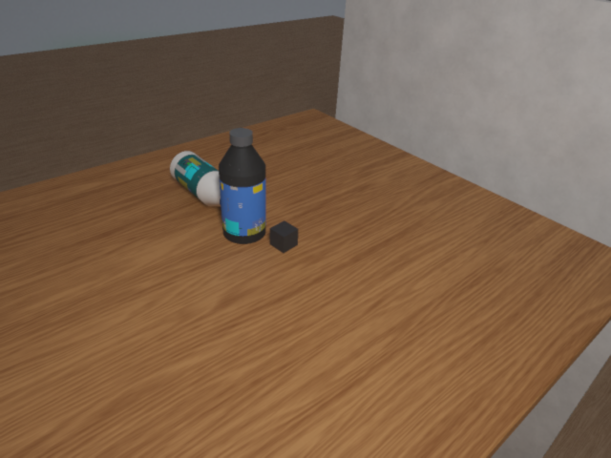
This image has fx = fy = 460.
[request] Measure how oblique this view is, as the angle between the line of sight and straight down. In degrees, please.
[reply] 55
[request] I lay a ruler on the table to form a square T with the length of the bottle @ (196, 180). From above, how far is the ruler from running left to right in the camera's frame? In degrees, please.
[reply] 43
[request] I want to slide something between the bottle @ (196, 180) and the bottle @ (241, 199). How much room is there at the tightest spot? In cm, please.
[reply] 0.7
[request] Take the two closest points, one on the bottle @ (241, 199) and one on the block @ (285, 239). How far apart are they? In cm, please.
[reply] 1.7
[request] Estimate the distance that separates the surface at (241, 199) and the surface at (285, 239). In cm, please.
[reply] 8.2
